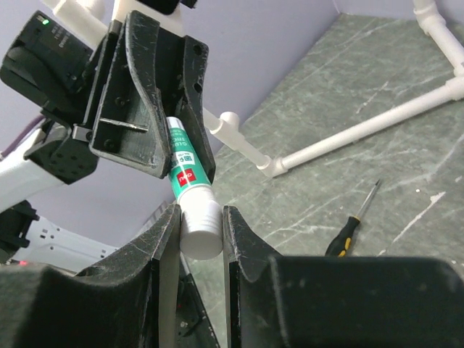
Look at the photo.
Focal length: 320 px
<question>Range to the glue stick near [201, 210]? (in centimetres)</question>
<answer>14.3</answer>
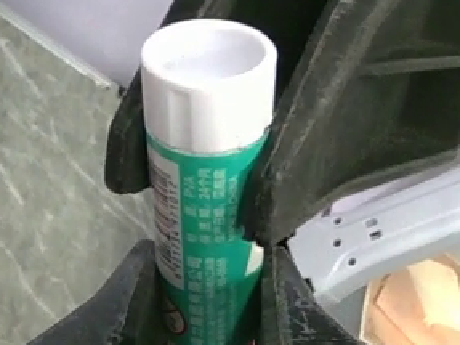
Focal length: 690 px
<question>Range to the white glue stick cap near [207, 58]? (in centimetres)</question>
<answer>9.7</answer>
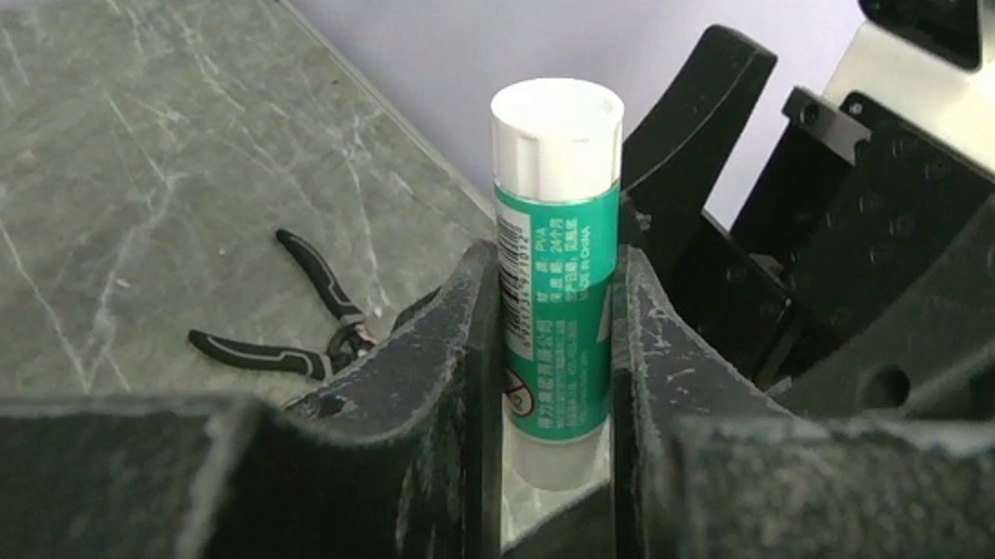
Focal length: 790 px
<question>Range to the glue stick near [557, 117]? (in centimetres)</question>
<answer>11.1</answer>
